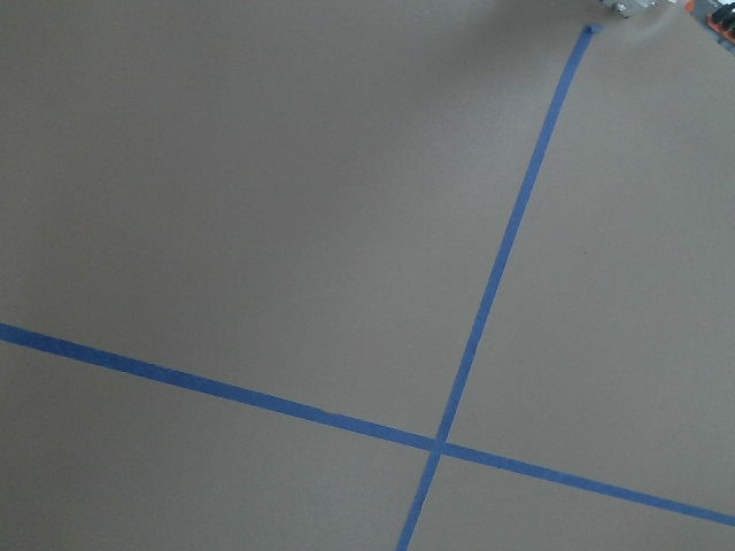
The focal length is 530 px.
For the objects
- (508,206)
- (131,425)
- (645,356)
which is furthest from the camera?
(645,356)

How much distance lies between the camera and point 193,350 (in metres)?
0.353

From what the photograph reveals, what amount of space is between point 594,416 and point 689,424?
0.111 meters

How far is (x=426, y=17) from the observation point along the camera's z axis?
14.88 inches

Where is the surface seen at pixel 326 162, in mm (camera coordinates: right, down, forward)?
(-28, -80, 367)

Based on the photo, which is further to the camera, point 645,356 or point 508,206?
point 645,356

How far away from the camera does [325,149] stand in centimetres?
36.6

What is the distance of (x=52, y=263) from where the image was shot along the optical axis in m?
0.323

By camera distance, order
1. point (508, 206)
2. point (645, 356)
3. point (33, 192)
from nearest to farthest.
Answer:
1. point (33, 192)
2. point (508, 206)
3. point (645, 356)

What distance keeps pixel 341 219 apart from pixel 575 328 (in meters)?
0.220

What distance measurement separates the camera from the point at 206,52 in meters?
0.337

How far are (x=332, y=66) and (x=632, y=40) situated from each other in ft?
0.831

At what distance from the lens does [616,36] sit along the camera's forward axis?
427 mm

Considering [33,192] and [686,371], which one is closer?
[33,192]

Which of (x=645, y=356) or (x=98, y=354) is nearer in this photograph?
(x=98, y=354)

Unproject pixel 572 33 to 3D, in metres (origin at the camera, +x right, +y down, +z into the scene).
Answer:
(0.159, -0.190, 0.414)

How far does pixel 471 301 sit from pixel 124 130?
0.878 feet

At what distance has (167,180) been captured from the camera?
338 mm

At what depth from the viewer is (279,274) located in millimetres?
366

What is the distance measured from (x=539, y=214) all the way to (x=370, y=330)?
0.537ft

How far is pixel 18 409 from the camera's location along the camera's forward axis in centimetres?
32.6

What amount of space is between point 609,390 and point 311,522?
0.894 ft

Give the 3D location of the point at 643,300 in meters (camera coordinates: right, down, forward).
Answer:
(0.239, 0.019, 0.463)
